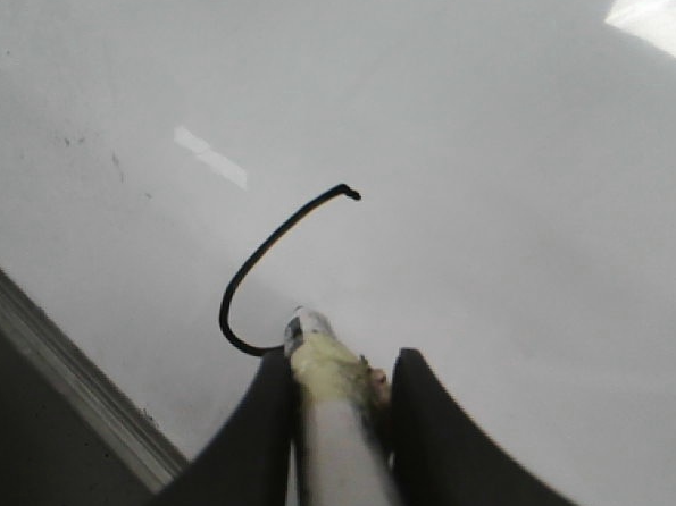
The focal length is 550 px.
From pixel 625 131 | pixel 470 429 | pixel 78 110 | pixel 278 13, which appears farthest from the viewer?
pixel 78 110

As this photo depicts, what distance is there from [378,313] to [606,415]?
76 mm

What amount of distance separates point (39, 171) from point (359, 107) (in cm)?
13.8

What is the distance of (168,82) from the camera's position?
21.4 cm

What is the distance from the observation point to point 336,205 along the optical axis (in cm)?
19.4

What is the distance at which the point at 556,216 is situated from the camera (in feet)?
0.576

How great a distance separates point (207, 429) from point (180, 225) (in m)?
0.077

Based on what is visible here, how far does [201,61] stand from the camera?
210mm

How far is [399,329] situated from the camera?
0.188 metres

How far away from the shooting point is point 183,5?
0.214 metres

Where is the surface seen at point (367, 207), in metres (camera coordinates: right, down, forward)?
(0.010, -0.016, 0.191)

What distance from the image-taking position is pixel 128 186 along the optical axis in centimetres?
21.7

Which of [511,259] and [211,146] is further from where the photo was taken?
[211,146]

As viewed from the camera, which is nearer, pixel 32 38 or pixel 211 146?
pixel 211 146

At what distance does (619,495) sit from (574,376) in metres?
0.037

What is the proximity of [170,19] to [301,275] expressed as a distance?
11.2 centimetres

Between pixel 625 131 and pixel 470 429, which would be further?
pixel 625 131

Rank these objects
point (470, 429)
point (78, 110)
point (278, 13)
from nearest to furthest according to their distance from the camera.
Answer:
point (470, 429) < point (278, 13) < point (78, 110)

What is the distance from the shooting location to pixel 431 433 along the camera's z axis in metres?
0.080

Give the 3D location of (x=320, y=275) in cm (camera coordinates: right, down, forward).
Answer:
(-0.6, 0.8, 19.5)

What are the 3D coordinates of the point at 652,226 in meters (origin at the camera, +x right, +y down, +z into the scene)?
(0.095, -0.008, 0.168)

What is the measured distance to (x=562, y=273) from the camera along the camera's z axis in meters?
0.175

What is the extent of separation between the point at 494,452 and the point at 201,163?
162mm
